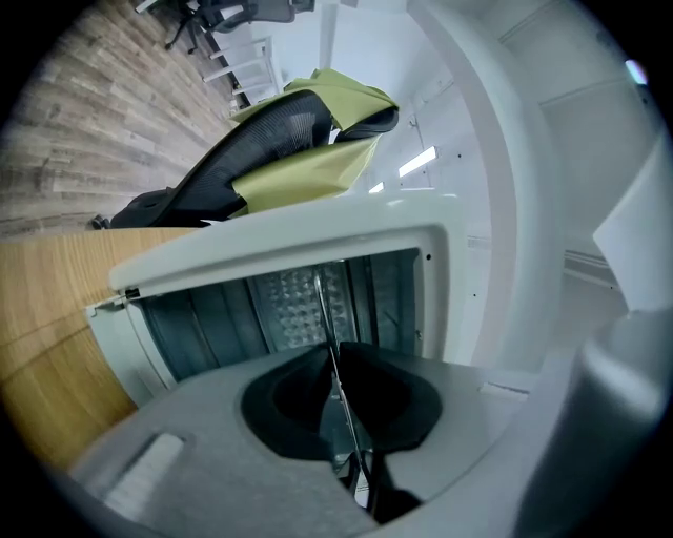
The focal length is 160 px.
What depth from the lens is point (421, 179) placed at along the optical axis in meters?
3.031

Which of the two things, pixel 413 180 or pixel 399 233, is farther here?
pixel 413 180

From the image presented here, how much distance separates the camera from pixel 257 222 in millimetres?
59

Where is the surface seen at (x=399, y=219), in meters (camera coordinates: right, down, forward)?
(0.028, -0.021, 0.064)

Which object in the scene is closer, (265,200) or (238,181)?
(238,181)

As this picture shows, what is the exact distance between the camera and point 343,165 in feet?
1.351

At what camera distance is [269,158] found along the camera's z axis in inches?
11.65

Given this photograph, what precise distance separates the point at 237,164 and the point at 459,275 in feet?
1.243

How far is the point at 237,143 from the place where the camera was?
0.199 m

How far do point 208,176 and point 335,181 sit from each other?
37.7 centimetres

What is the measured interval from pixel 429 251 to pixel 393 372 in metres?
0.062

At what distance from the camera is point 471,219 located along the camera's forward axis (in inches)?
84.27

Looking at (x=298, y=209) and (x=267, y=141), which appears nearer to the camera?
(x=298, y=209)

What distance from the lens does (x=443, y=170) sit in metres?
2.375

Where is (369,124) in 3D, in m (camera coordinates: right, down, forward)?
(0.070, -0.286, 0.252)

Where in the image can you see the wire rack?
(324, 316)

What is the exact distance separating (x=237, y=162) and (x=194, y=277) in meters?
0.295

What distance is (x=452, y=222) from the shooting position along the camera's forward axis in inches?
2.74
